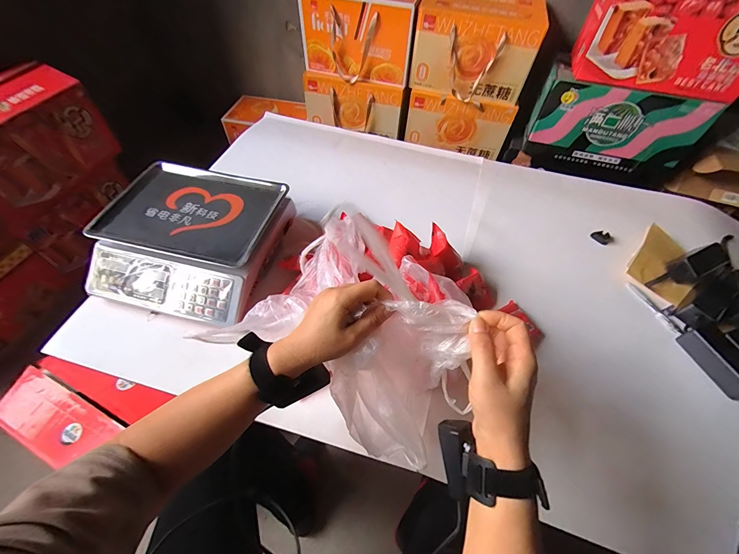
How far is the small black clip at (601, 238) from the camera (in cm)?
79.9
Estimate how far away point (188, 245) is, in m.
0.634
